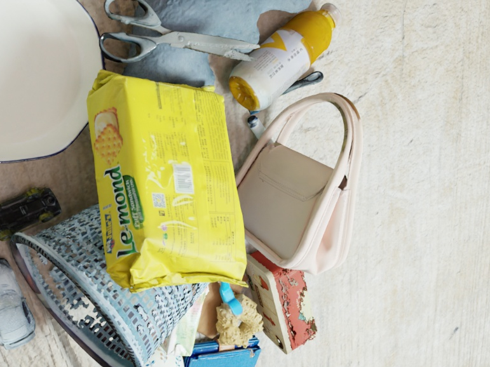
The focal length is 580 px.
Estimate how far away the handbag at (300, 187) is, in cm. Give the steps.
Endpoints: (311, 95), (311, 273)
True size ≈ 24.3 cm
Size in the image = 273 - 95 = 178 px
Distance from the camera = focal length * true size / size in the image = 580 * 24.3 / 178 = 79.2 cm
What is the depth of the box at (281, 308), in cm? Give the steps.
Endpoints: (261, 253), (285, 353)
True size ≈ 16.5 cm
Size in the image = sqrt((285 - 261)^2 + (353 - 253)^2) = 103 px
Distance from the camera = focal length * true size / size in the image = 580 * 16.5 / 103 = 92.9 cm
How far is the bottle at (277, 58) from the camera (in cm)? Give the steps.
Endpoints: (235, 100), (338, 11)
True size ≈ 18.4 cm
Size in the image = sqrt((338 - 235)^2 + (100 - 11)^2) = 136 px
Distance from the camera = focal length * true size / size in the image = 580 * 18.4 / 136 = 78.5 cm
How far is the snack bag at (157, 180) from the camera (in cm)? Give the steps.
Endpoints: (150, 80), (173, 286)
True size ≈ 22.3 cm
Size in the image = sqrt((173 - 150)^2 + (286 - 80)^2) = 207 px
Distance from the camera = focal length * true size / size in the image = 580 * 22.3 / 207 = 62.5 cm
